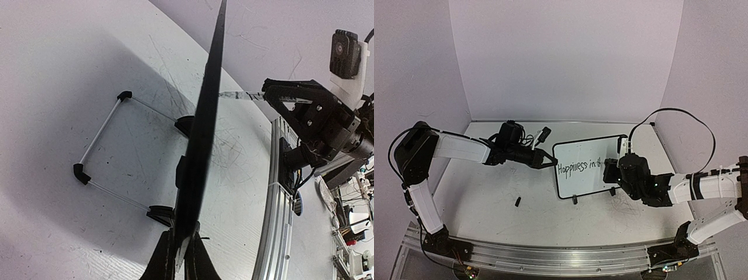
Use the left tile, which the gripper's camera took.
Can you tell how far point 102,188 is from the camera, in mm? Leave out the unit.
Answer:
212
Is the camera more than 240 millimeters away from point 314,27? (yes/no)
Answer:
Yes
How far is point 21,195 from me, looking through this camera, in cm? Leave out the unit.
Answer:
14.9
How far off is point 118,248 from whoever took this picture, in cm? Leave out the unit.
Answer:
18.8
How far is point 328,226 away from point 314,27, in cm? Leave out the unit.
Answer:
73.3
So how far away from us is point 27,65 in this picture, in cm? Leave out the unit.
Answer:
21.0
